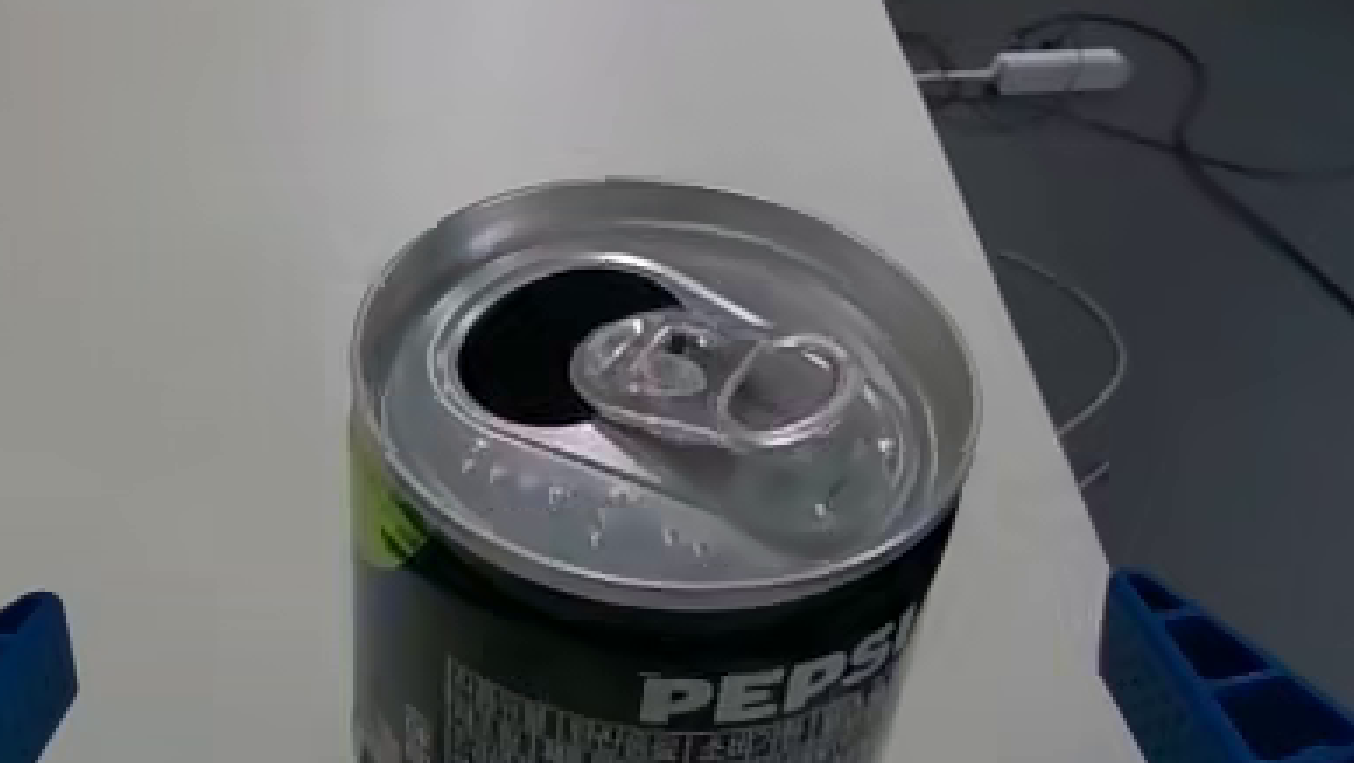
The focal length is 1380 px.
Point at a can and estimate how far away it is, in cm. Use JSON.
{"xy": [642, 565], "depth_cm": 9.9}
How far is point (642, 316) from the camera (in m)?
0.124
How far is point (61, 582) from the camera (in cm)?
22.1
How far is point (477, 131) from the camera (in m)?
0.348
